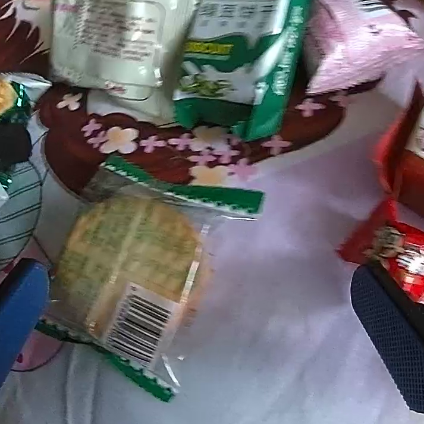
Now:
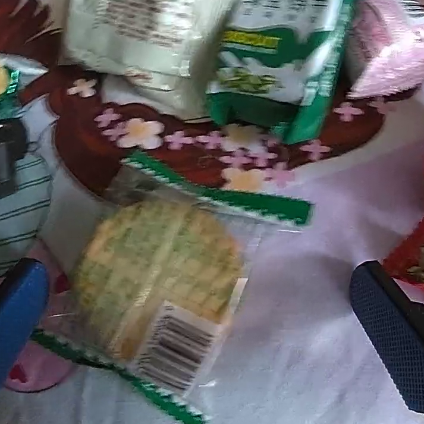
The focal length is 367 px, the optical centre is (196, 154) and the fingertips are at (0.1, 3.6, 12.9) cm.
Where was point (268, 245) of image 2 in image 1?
[226, 232]
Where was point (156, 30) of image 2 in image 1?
[126, 46]
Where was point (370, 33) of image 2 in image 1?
[323, 31]
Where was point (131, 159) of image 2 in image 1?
[107, 163]
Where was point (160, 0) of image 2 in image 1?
[128, 19]
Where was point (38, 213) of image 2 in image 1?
[33, 214]
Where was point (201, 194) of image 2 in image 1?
[166, 190]
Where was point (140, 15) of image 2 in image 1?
[111, 34]
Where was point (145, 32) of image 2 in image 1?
[117, 49]
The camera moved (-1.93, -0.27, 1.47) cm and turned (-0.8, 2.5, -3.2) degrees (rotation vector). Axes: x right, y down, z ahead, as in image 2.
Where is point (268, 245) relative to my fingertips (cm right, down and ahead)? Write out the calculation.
Match in image 1: (226, 232)
Lens distortion: small
With the camera's turn undone = (226, 232) rotated by (0.8, -2.5, 3.2) degrees = (206, 228)
Disparity in x = 206 - 268 = -62 px
Pixels from centre = 206 - 196 = 10 px
Depth = (focal length · move right - pixels from centre · move ahead) / disparity = (367 · (-1.93) - 10 · 1.47) / (-62) = (-708.31 - 14.7) / (-62) = -723.01 / (-62) = 11.7 cm
Right of the camera = (x - centre x) · depth / focal length = (268 - 196) · 11.7 / 367 = 2.3 cm
Down from the camera = (y - centre y) · depth / focal length = (245 - 154) · 11.7 / 367 = 2.9 cm
Offset = (right, down, depth) - fingertips = (2.3, 2.9, 11.7) - (0.1, 3.6, 12.9) = (2.2, -0.7, -1.2) cm
Between the fingers? maybe
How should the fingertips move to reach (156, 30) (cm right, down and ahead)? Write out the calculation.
Match in image 1: (126, 46)
Lens distortion: small
With the camera's turn undone = (126, 46) rotated by (0.8, -2.5, 3.2) degrees = (115, 35)
Disparity in x = 115 - 156 = -41 px
Pixels from centre = 115 - 196 = -81 px
Depth = (focal length · move right - pixels from centre · move ahead) / disparity = (367 · (-1.93) - (-81) · 1.47) / (-41) = (-708.31 - (-119.07)) / (-41) = -589.24 / (-41) = 14.4 cm
Right of the camera ≈ -1.7 cm
Down from the camera ≈ -5.1 cm
Offset = (right, down, depth) - fingertips = (-1.7, -5.1, 14.4) - (0.1, 3.6, 12.9) = (-1.8, -8.7, 1.5) cm
Between the fingers? no
